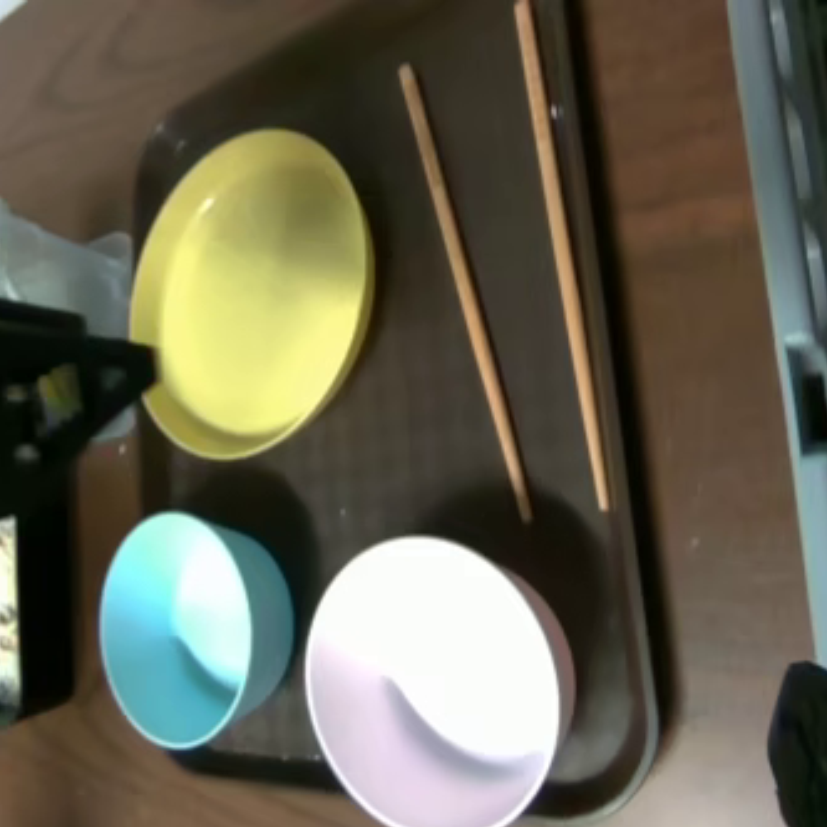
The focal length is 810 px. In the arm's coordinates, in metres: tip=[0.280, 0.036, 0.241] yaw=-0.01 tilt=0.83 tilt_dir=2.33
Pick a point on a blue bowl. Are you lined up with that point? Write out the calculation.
Blue bowl: at (197, 604)
Spot straight below the gripper: (774, 611)
Gap right in the image ≈ -0.305 m
Gap up in the image ≈ -0.012 m
Image right, in the arm's axes = (cos(yaw), sin(yaw)) = (cos(-0.01), sin(-0.01)) = (1.000, -0.010)
Image up, in the arm's axes = (-sin(yaw), cos(yaw)) = (0.010, 1.000)
Move = gap right × image right + gap up × image up = -0.305 × (1.000, -0.010) + (-0.012) × (0.010, 1.000) = (-0.305, -0.009) m
Target = tip + move = (0.280, 0.036) + (-0.305, -0.009) = (-0.025, 0.027) m
Length of the move = √((-0.305)² + (-0.009)²) = 0.305 m
Lined up (within 0.02 m)? 0.305 ≥ 0.02, so no
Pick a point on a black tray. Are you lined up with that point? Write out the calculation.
Black tray: at (383, 473)
Spot straight below the gripper: (774, 611)
Gap right in the image ≈ -0.173 m
Gap up in the image ≈ 0.059 m
Image right, in the arm's axes = (cos(yaw), sin(yaw)) = (cos(-0.01), sin(-0.01)) = (1.000, -0.010)
Image up, in the arm's axes = (-sin(yaw), cos(yaw)) = (0.010, 1.000)
Move = gap right × image right + gap up × image up = -0.173 × (1.000, -0.010) + 0.059 × (0.010, 1.000) = (-0.172, 0.061) m
Target = tip + move = (0.280, 0.036) + (-0.172, 0.061) = (0.108, 0.097) m
Length of the move = √((-0.172)² + 0.061²) = 0.182 m
Lined up (within 0.02 m)? 0.182 ≥ 0.02, so no
